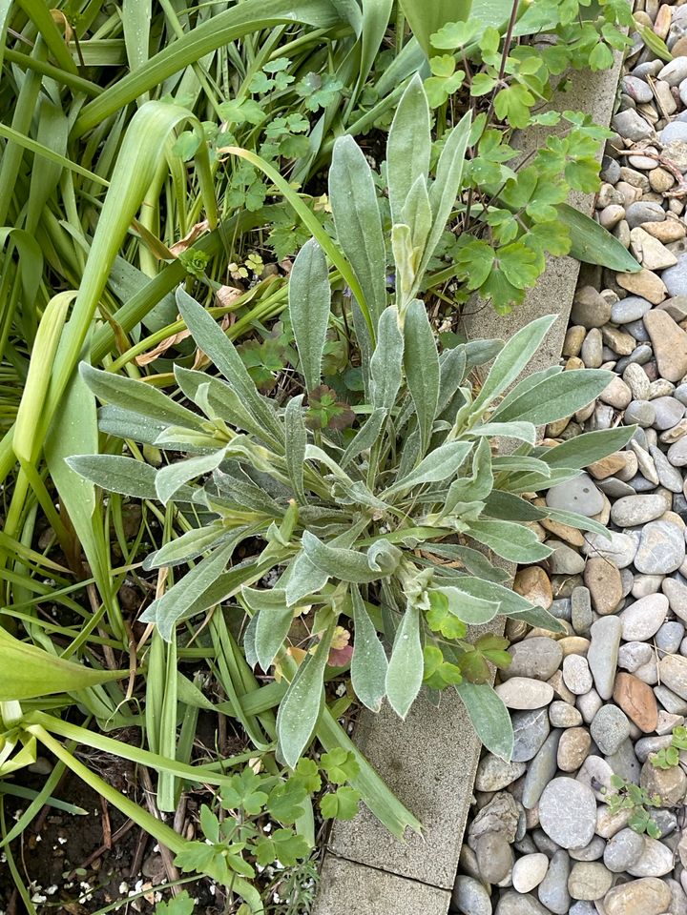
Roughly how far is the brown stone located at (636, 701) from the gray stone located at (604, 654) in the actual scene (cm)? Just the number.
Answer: 3.4
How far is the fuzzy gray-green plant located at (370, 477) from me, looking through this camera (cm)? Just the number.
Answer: 66.3
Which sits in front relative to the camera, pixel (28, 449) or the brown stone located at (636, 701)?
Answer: pixel (28, 449)
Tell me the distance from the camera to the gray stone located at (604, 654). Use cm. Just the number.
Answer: 73.8
